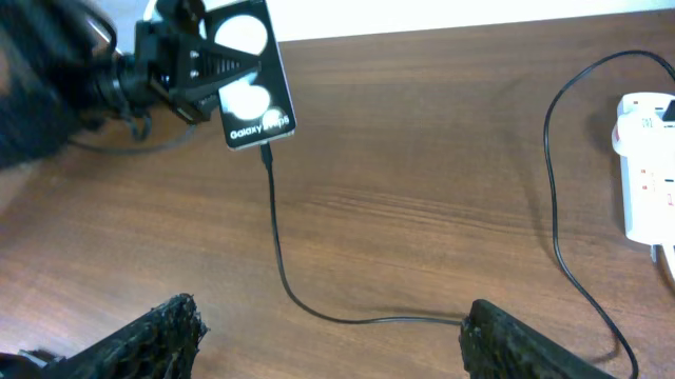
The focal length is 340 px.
[request] Report the depth value at pixel <54, 343>. Answer in inches. Leave out the unit.
[reply] 21.9
[request] Could you estimate how far pixel <210, 196> is from the camera (inches)? Leave out the unit.
[reply] 24.6
[request] I need to know which is nearer the camera, pixel <139, 265> or pixel <171, 47>.
[reply] pixel <171, 47>
[request] Pixel <621, 136> and pixel <126, 79>: which is further from the camera?
[reply] pixel <621, 136>
